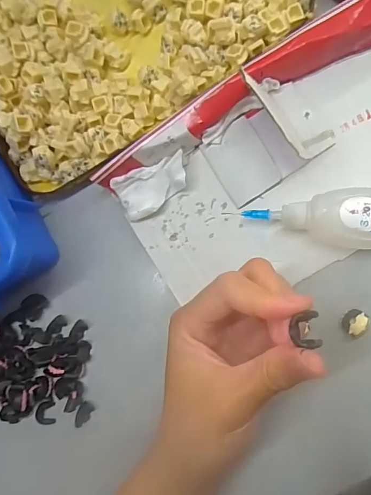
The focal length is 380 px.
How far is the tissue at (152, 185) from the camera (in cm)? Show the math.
Edges: (111, 188), (184, 155)
Physical span: about 5.4 cm
Span in pixels = sqrt((184 - 111)^2 + (188 - 155)^2) = 80 px
Distance from the camera = focal length * physical span / span in pixels = 380 * 5.4 / 80 = 25.6 cm
